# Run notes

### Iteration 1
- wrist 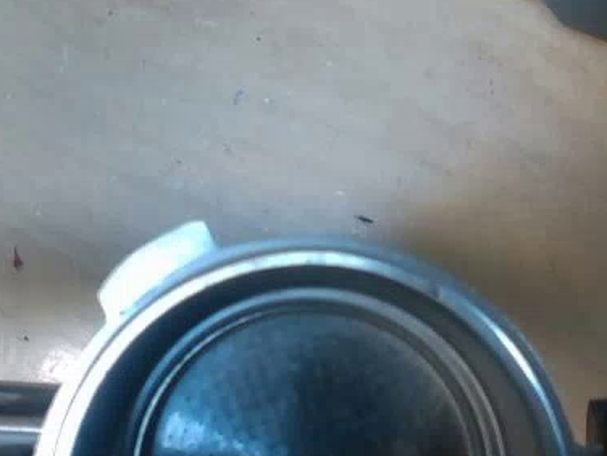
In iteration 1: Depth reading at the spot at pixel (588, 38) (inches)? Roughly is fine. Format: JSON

{"result_in": 11}


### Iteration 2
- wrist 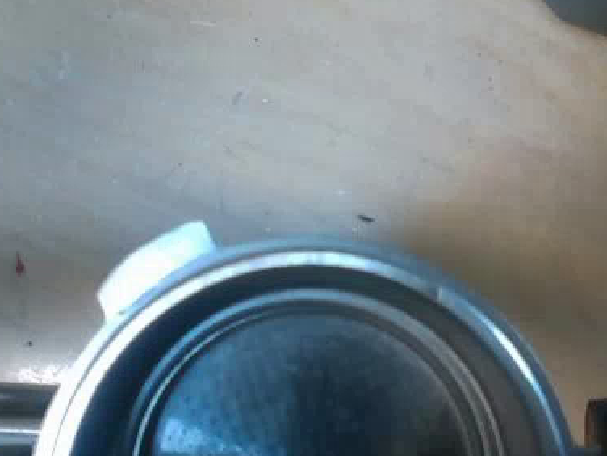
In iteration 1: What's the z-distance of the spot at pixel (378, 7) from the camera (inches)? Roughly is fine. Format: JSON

{"result_in": 11}

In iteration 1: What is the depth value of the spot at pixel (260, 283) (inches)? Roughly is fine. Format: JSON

{"result_in": 4}


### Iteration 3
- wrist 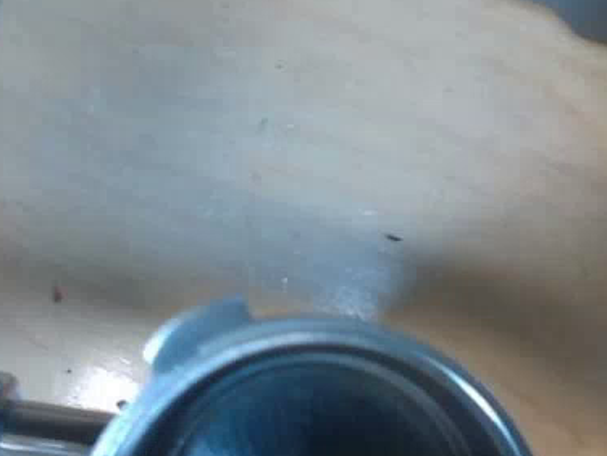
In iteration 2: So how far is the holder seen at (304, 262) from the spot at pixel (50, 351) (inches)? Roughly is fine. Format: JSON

{"result_in": 8}

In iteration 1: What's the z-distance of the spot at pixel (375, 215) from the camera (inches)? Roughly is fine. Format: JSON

{"result_in": 11}

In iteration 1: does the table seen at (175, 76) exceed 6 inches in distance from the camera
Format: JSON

{"result": true}

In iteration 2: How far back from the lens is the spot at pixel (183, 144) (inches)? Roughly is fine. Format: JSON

{"result_in": 11}

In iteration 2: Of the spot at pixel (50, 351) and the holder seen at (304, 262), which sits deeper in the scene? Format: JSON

{"result": "spot at pixel (50, 351)"}

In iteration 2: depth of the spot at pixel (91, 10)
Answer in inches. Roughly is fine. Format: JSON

{"result_in": 11}

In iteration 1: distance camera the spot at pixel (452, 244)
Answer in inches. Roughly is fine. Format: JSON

{"result_in": 11}

